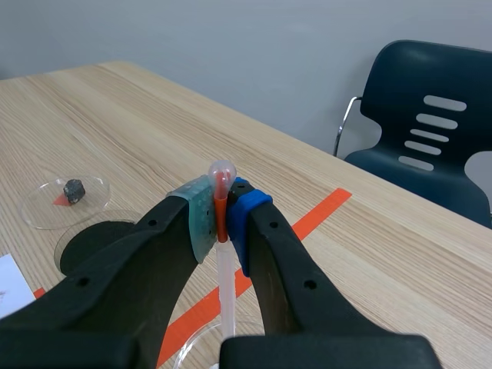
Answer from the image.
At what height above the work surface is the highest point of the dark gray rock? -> 2.1 centimetres.
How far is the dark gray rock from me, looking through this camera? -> 32.6 centimetres.
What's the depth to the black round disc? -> 29.4 centimetres.
